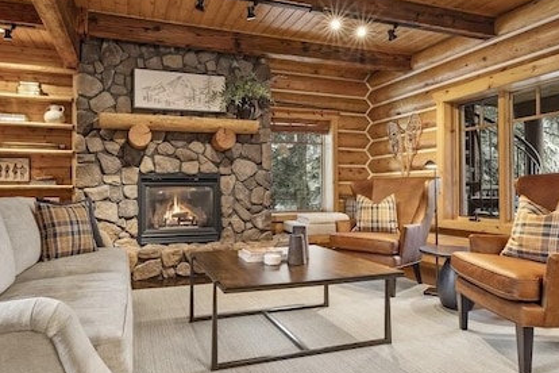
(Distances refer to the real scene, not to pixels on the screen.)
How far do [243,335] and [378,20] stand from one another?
3.20m

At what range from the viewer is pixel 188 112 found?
4698 mm

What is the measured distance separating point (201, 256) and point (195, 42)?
9.40 feet

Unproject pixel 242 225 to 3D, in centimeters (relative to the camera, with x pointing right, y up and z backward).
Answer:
(-49, -50, -490)

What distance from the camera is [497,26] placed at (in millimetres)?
4275

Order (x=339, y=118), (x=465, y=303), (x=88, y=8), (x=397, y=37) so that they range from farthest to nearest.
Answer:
(x=339, y=118)
(x=397, y=37)
(x=88, y=8)
(x=465, y=303)

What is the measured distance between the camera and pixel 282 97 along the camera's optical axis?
5.67 metres

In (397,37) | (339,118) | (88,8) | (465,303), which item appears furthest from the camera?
(339,118)

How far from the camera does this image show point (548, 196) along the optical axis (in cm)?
283

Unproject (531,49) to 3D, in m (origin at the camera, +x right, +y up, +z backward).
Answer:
(2.38, 1.30, -3.99)

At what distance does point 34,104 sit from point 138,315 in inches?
127

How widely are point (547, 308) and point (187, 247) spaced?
3.34m

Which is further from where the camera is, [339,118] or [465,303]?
[339,118]

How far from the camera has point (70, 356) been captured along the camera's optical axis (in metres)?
0.95

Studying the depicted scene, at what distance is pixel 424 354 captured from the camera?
2.28m

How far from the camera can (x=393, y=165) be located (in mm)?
5787

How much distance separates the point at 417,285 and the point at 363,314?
1129 millimetres

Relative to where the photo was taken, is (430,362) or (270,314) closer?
(430,362)

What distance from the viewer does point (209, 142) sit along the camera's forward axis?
4.80 m

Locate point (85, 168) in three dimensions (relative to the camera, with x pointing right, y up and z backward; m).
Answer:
(-2.19, 0.20, -4.22)

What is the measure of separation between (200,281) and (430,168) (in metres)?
3.05

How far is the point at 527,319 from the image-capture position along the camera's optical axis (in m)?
2.06
